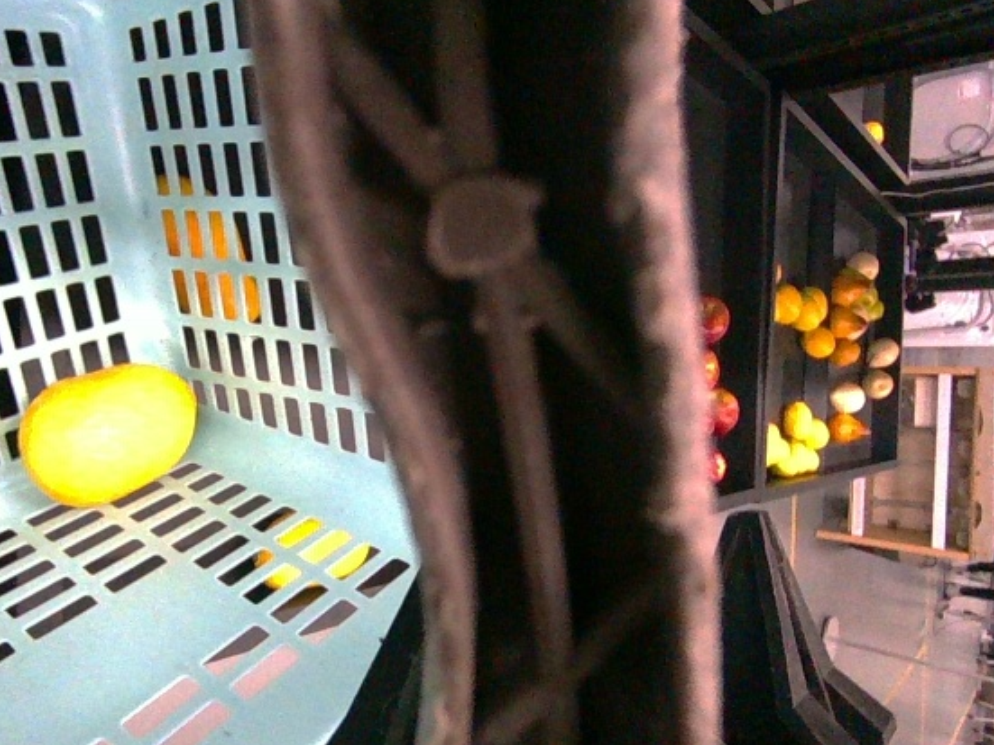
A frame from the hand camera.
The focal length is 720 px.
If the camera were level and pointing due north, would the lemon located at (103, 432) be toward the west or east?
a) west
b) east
a
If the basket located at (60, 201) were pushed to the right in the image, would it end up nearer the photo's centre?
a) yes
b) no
a
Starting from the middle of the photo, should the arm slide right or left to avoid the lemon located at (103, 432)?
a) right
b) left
a
